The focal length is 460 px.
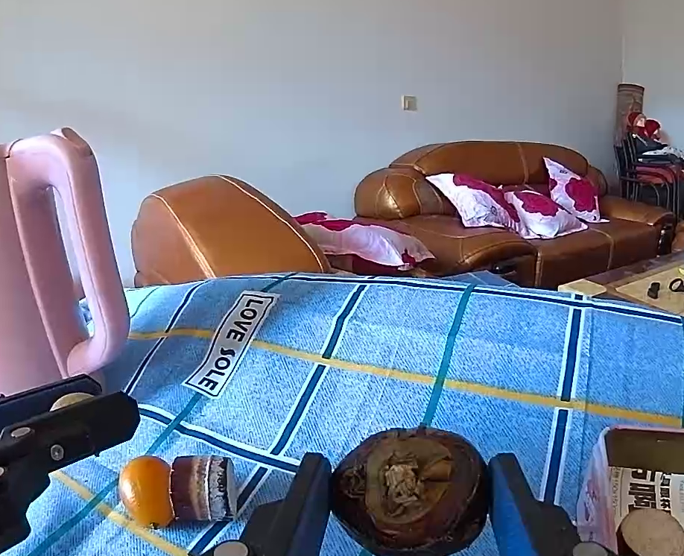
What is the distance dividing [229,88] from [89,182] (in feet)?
6.95

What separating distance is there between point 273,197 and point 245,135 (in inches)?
14.45

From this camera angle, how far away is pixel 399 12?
244.0 cm

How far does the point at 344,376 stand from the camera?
29.3cm

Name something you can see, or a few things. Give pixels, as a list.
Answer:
- pink kettle (6, 258)

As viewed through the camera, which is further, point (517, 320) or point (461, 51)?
point (461, 51)

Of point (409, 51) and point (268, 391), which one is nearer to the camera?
point (268, 391)

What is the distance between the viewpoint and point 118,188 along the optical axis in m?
1.99

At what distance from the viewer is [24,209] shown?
252mm

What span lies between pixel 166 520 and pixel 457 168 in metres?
2.57

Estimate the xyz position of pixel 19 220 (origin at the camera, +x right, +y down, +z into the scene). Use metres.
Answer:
(-0.218, -0.047, 0.251)

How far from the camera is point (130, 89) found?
189.3cm

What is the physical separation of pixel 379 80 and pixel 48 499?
104.51 inches

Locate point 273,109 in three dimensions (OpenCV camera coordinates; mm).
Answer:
(-371, -885, 2270)

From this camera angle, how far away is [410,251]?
155.5 centimetres

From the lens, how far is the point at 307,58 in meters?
2.27

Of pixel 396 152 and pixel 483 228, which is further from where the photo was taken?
pixel 396 152

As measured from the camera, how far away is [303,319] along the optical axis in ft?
1.09
